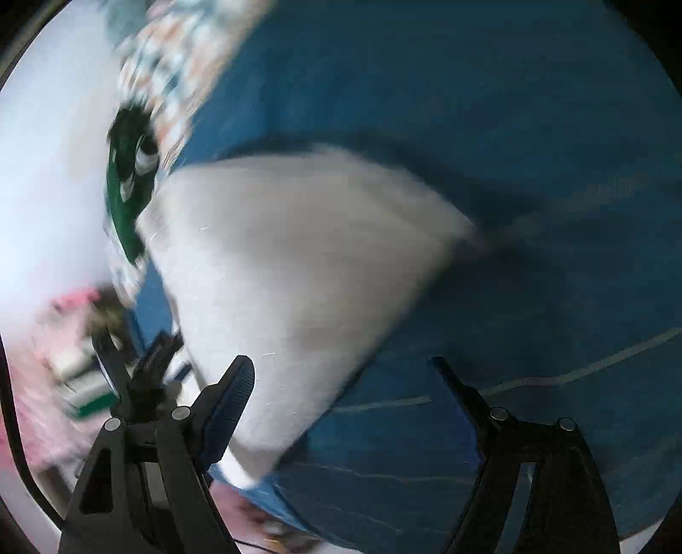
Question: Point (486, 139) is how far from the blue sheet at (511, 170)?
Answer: 2.2 centimeters

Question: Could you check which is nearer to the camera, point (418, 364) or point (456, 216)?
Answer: point (456, 216)

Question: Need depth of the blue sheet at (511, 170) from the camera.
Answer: 10.5 centimeters

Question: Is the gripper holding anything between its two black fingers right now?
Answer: No, there is nothing gripped between the two fingers.

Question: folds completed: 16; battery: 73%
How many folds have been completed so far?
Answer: 16 folds have been completed so far.

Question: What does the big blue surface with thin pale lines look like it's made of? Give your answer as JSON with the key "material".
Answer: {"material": "fabric"}

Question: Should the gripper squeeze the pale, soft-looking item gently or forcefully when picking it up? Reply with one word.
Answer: Gently

